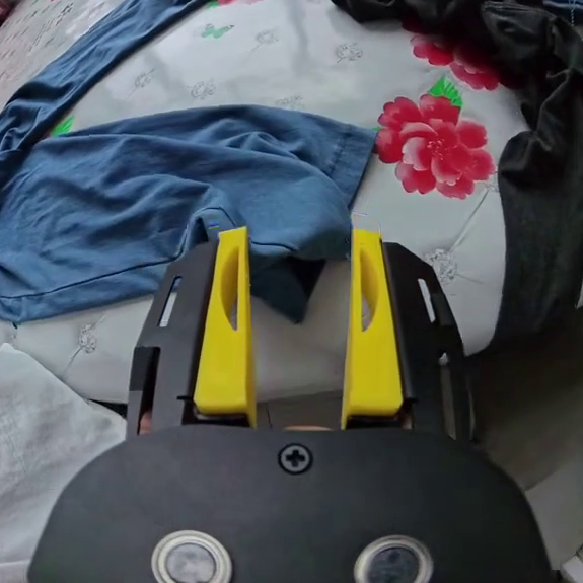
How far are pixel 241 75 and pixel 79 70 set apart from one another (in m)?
0.300

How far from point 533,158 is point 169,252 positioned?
0.301 meters

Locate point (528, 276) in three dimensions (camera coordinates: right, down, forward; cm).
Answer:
(17.9, -0.3, 17.1)

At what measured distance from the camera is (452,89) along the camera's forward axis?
0.615 feet

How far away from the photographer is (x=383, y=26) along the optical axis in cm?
19.9

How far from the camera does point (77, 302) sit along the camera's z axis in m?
0.225

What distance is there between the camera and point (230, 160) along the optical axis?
0.656 feet

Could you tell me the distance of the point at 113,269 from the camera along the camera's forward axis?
218mm

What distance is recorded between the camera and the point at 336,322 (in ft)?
0.639

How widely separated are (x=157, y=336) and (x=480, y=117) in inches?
11.05

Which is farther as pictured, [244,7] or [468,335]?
[244,7]

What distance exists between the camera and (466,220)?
18.3 centimetres

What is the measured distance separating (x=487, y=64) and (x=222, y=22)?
0.306 m

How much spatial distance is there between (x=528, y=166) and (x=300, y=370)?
0.770 feet

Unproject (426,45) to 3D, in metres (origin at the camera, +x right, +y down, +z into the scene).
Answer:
(0.139, -0.236, 0.191)

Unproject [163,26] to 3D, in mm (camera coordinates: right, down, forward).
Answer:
(-174, -342, 243)

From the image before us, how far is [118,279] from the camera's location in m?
0.217

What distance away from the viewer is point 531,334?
0.179m
